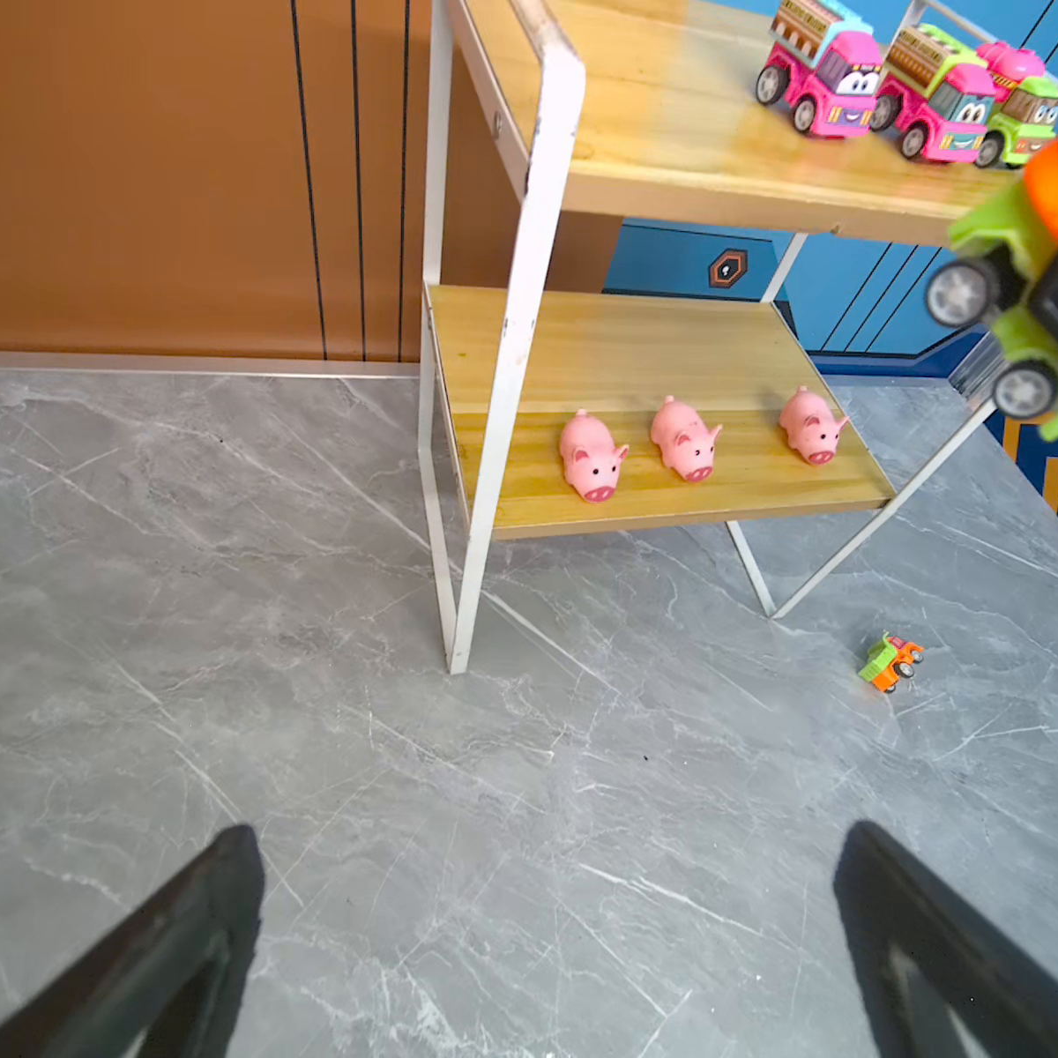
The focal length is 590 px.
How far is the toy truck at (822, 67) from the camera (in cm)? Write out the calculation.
True size ≈ 4.4 cm
Opposite edges: (770, 53), (878, 83)
Apparent size = √((878 - 770)² + (83 - 53)²) = 112 px
Depth = focal length · true size / apparent size = 590 · 4.4 / 112 = 23.2 cm
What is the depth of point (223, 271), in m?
0.52
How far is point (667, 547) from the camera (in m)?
0.54
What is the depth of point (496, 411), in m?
0.24
